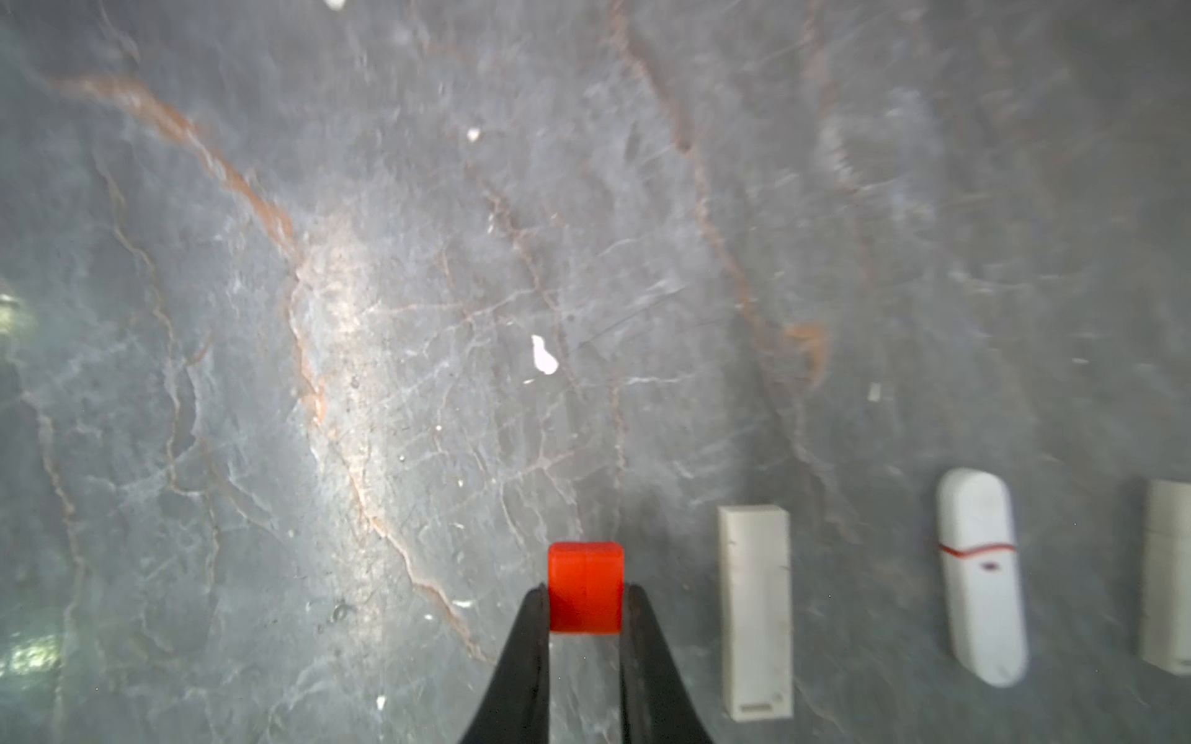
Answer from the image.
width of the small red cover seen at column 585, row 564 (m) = 0.016
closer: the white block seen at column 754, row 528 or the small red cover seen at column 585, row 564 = small red cover
